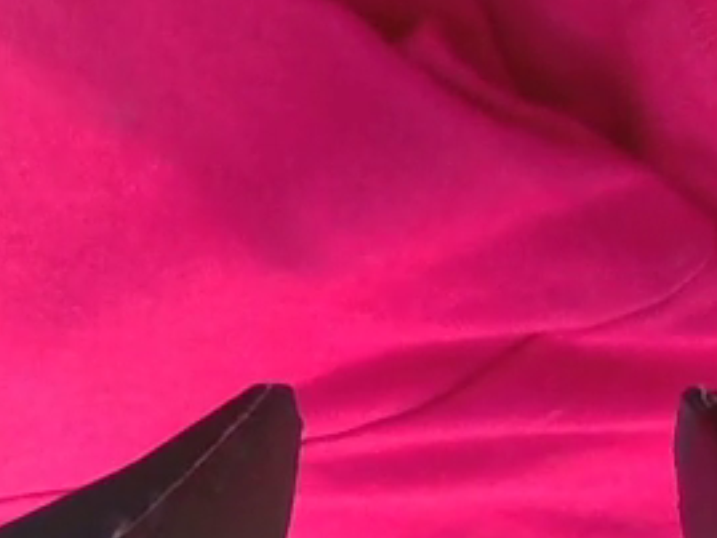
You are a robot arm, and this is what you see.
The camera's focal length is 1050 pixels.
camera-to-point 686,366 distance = 0.179 meters
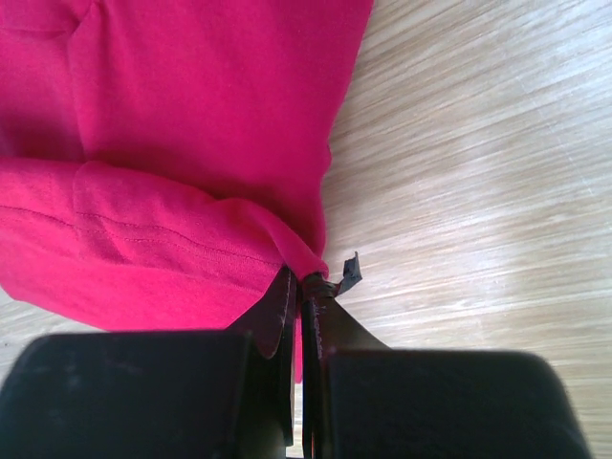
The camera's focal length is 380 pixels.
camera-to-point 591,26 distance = 0.103 meters
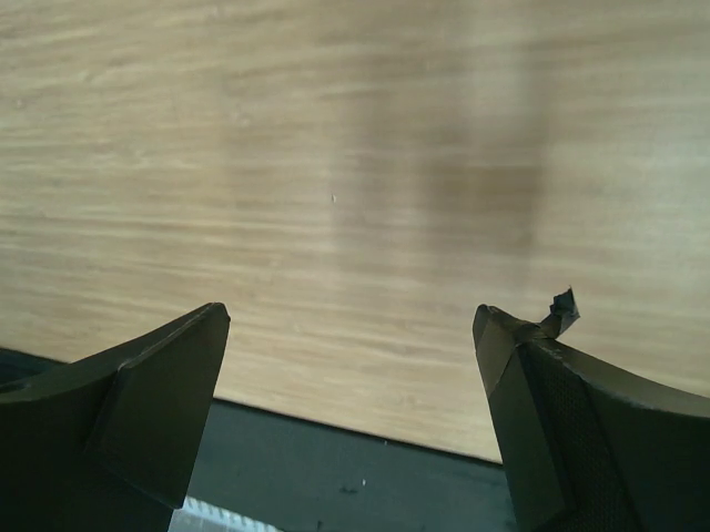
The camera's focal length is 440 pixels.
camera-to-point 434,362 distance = 0.234 meters
